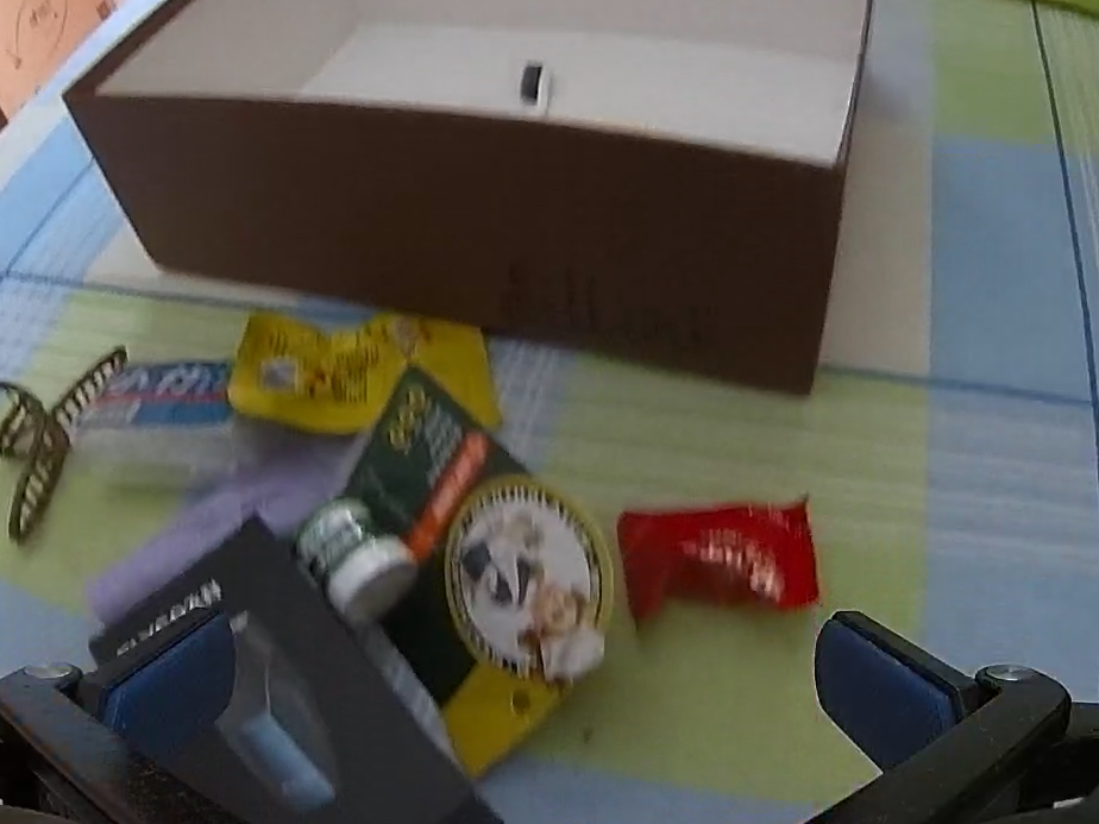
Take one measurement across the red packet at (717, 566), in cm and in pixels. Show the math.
Physical span ~ 3.4 cm
Edge pixels: (714, 506), (720, 605)
Span in pixels = sqrt((720 - 714)**2 + (605 - 506)**2) = 99 px
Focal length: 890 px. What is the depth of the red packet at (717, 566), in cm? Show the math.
Distance = focal length * physical span / span in pixels = 890 * 3.4 / 99 = 30.6 cm
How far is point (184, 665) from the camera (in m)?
0.107
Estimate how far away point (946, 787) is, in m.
0.066
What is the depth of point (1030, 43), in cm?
46.8
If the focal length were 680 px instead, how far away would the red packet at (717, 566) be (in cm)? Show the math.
Distance = focal length * physical span / span in pixels = 680 * 3.4 / 99 = 23.4 cm
